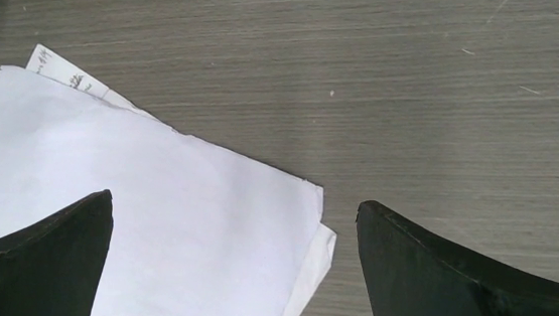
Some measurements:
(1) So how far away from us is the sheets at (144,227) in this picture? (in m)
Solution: 0.336 metres from the camera.
